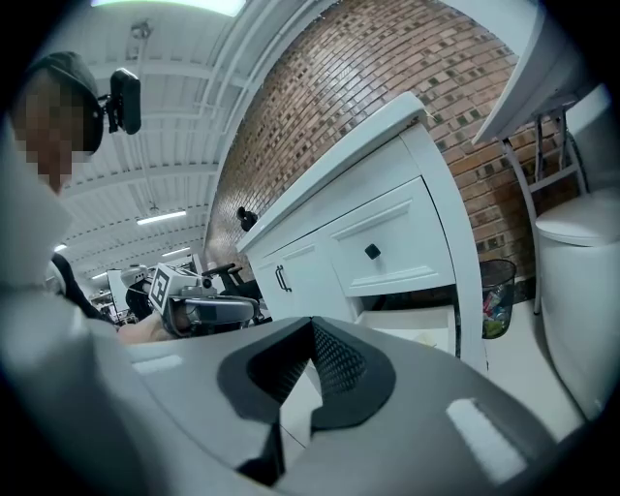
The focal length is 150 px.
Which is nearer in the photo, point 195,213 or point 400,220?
point 400,220

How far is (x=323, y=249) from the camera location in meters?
0.440

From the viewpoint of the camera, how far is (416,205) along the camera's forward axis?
24.3 cm

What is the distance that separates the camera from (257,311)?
182 mm

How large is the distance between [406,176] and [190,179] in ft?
12.920

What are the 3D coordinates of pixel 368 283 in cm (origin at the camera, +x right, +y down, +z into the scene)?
(14.7, 9.6, 35.7)

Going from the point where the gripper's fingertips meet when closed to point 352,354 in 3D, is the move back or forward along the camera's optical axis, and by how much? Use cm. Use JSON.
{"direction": "back", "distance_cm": 4.7}

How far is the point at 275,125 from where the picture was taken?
1.087 m

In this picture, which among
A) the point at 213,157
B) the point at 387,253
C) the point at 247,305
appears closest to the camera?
the point at 247,305

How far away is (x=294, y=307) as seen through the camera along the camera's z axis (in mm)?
652

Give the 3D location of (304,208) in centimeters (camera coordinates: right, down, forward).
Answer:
(-2.1, -11.8, 45.1)

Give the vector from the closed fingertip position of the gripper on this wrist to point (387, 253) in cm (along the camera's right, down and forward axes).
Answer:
(18.0, -3.7, 20.2)

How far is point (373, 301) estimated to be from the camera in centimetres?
51.7

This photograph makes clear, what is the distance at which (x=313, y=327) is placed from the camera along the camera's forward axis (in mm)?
93

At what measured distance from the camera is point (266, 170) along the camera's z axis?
52.16 inches

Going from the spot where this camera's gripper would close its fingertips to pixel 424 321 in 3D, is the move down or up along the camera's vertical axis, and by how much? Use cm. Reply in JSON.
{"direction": "down", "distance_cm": 13.9}

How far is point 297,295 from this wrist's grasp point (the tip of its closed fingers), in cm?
52.3

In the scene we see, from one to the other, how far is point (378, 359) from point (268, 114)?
1.755m

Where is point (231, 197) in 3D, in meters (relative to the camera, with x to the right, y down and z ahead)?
(-1.306, -0.799, 2.144)

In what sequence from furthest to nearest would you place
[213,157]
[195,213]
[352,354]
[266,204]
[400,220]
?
[195,213]
[213,157]
[266,204]
[400,220]
[352,354]

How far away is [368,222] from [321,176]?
0.156 m

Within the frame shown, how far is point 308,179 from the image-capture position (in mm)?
362

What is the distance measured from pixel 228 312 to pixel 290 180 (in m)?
1.152

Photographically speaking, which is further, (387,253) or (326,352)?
(387,253)

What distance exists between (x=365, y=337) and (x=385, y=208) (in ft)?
0.924

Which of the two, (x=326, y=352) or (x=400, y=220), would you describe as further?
(x=400, y=220)

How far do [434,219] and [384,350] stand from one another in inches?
10.95
